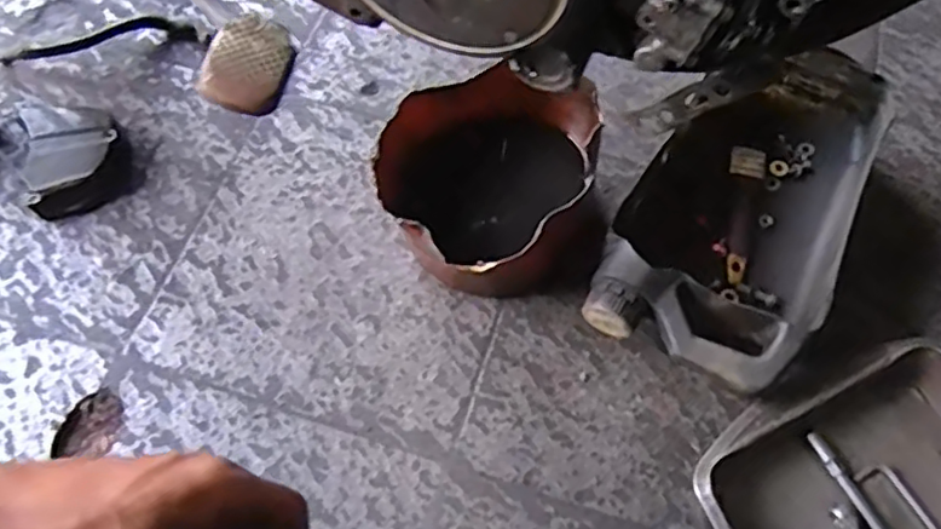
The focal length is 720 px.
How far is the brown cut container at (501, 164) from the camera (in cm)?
62.6
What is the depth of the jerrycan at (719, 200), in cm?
63.2
